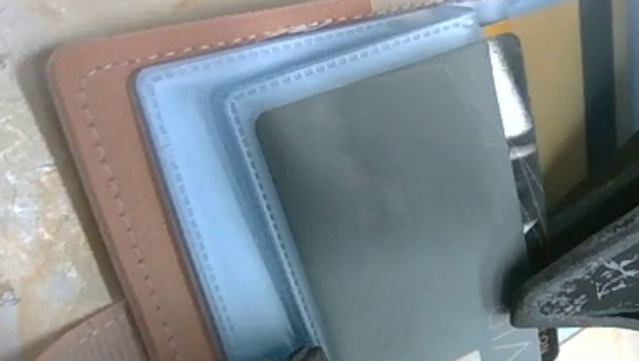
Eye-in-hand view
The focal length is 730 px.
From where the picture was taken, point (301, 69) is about 139 mm away.
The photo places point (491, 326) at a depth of 168 mm.
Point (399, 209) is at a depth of 150 mm.
